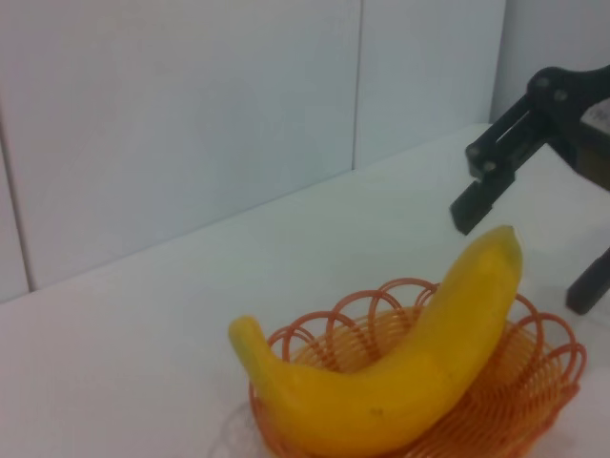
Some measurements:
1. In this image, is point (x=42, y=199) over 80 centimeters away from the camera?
no
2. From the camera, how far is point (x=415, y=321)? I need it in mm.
339 millimeters
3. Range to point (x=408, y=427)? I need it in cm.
25.7 centimeters
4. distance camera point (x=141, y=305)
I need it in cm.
41.1 centimeters
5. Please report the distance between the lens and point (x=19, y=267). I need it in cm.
40.8 centimeters
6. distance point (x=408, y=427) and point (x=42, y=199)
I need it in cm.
29.1 centimeters
